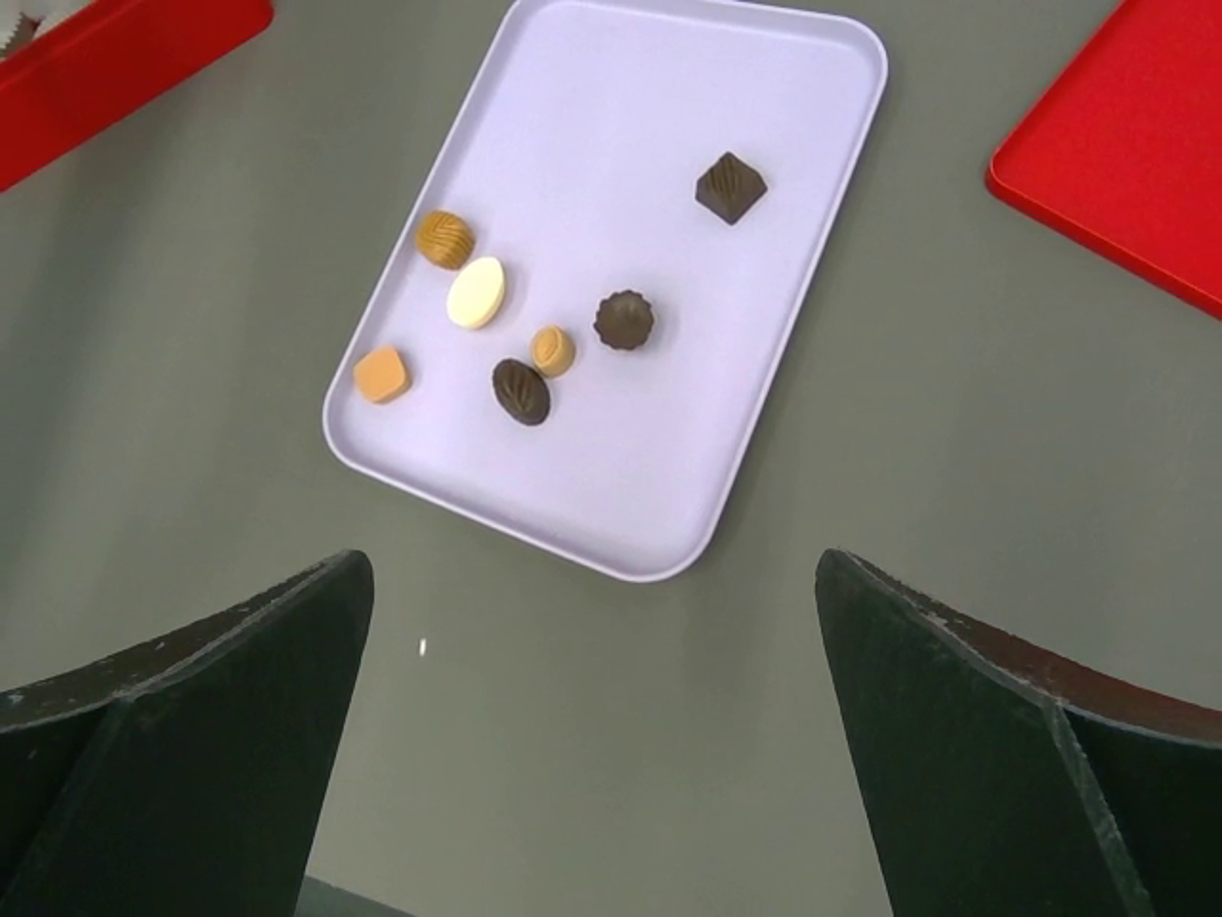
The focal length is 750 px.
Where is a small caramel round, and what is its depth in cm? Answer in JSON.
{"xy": [443, 234], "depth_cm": 40.2}
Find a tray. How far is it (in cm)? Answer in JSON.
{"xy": [596, 115], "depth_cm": 41.4}
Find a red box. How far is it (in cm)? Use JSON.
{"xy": [121, 52], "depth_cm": 47.6}
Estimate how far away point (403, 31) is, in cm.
46.5
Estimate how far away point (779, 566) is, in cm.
33.9
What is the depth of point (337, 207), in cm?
44.6
